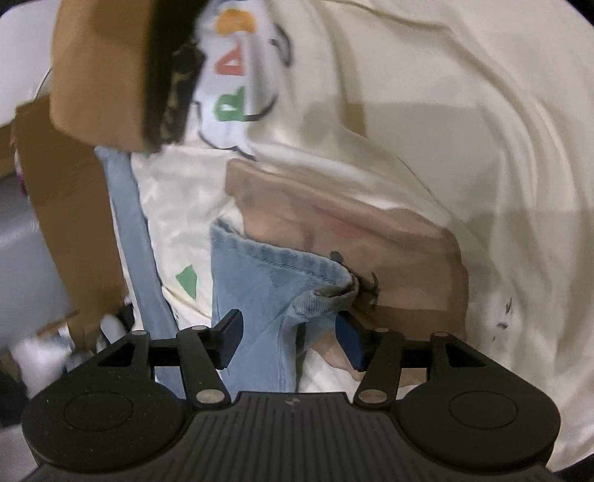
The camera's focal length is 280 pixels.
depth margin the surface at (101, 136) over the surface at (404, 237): 10 cm
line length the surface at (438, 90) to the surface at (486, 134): 3 cm
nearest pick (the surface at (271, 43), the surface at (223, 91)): the surface at (271, 43)
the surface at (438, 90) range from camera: 10 cm
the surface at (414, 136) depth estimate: 12 cm
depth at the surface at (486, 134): 9 cm
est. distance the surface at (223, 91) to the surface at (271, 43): 6 cm
